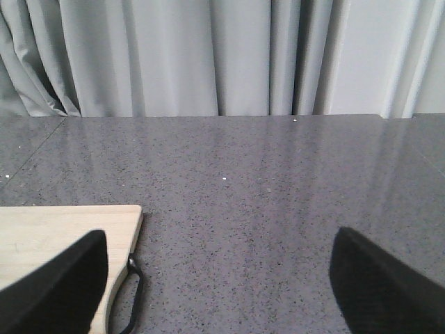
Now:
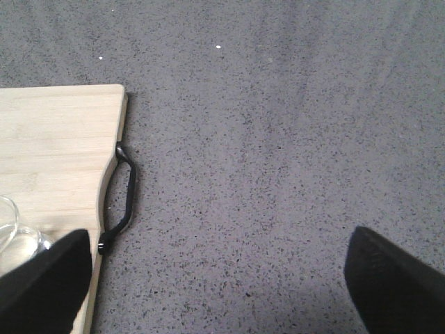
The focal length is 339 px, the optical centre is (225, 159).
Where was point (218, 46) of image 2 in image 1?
[224, 178]
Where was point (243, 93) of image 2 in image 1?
[245, 215]
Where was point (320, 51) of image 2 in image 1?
[312, 184]
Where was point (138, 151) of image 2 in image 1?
[147, 263]
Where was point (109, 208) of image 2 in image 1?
[115, 317]
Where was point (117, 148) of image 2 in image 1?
[129, 259]
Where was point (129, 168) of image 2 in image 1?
[138, 278]
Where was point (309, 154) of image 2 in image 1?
[307, 271]
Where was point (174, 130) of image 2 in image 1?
[182, 245]
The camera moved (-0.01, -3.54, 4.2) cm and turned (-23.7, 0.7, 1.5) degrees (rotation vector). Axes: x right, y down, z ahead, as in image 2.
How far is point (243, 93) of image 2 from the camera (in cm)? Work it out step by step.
In image 1: (245, 215)
Lens distortion: small
With the camera's turn undone = (245, 215) rotated by (23.7, -0.7, -1.5) degrees = (241, 72)
Disparity in y = 72 - 93 = -21 px
Pixels from centre = 72 - 159 = -87 px
Depth = (focal length * move down - pixels from centre * move ahead) / disparity = (339 * (-3.54) - (-87) * 4.2) / (-21) = (-1200.06 - (-365.4)) / (-21) = -834.66 / (-21) = 39.7 cm
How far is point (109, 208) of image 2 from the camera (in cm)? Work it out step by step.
In image 1: (115, 317)
Lens distortion: small
With the camera's turn undone = (115, 317) rotated by (23.7, -0.7, -1.5) degrees = (123, 169)
Disparity in y = 169 - 208 = -39 px
Pixels from centre = 169 - 159 = 10 px
Depth = (focal length * move down - pixels from centre * move ahead) / disparity = (339 * (-3.54) - 10 * 4.2) / (-39) = (-1200.06 - 42) / (-39) = -1242.06 / (-39) = 31.8 cm
